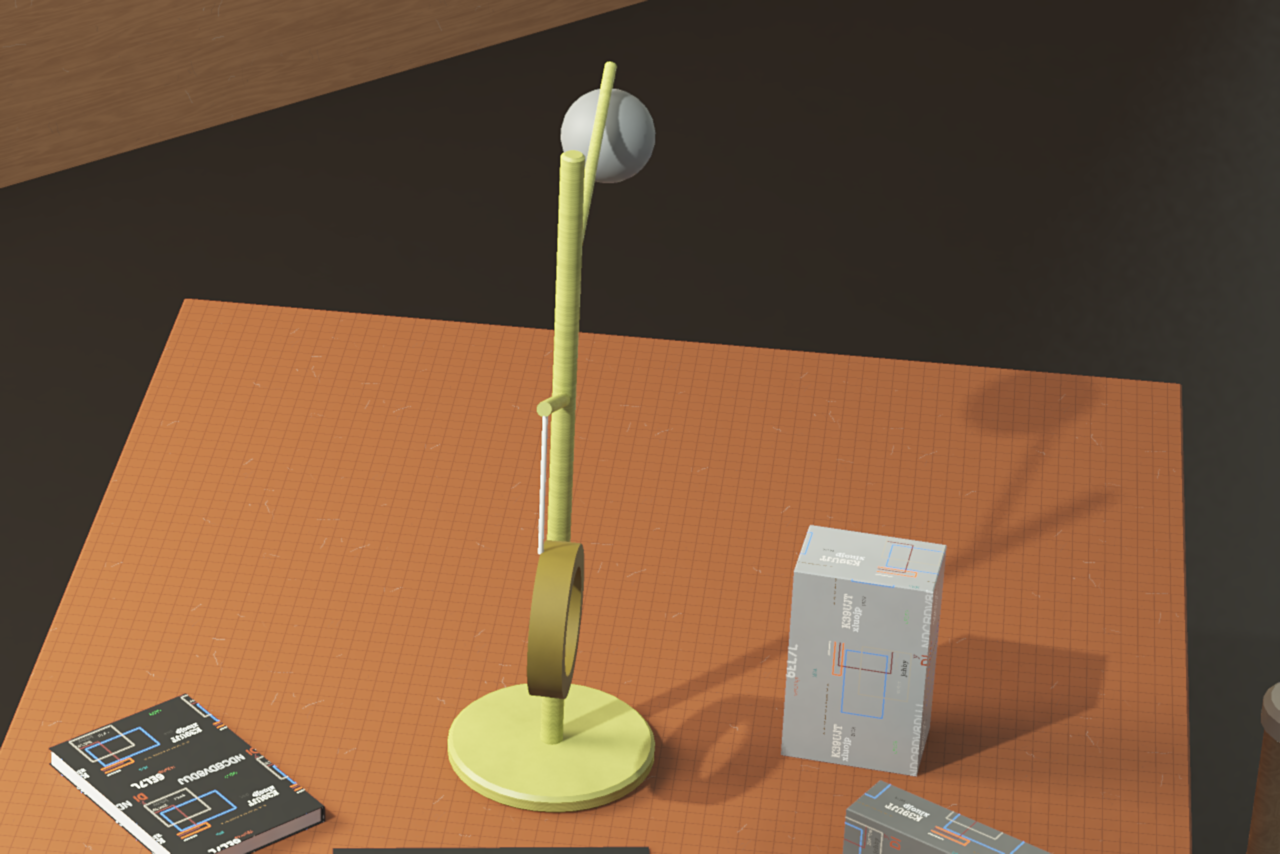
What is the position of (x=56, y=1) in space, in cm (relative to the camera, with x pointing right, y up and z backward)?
(-72.3, 52.7, -514.8)

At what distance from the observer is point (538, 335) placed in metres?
3.55

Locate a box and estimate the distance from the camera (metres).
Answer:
(862,650), 2.968 metres

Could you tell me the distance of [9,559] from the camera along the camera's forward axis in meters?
4.48

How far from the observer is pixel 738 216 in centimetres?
523.5

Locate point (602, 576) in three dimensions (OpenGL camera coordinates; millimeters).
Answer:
(-29, -116, -3226)

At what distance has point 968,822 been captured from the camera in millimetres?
2899

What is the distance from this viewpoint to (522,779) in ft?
9.73

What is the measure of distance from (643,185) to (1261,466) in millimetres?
956

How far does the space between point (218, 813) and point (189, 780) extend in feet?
0.15

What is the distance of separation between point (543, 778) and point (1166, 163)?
262.6 centimetres

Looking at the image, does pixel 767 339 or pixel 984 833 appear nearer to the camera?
pixel 984 833

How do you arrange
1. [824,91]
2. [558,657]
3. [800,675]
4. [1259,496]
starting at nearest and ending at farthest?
1. [558,657]
2. [800,675]
3. [1259,496]
4. [824,91]

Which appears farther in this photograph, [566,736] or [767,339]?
[767,339]

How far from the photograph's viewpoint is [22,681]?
428.2 centimetres

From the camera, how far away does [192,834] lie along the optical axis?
2.89 metres

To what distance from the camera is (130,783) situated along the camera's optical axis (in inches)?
115.78

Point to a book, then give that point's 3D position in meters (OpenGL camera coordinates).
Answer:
(185, 782), at (-0.322, -0.252, -2.945)

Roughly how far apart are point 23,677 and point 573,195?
1.68 m
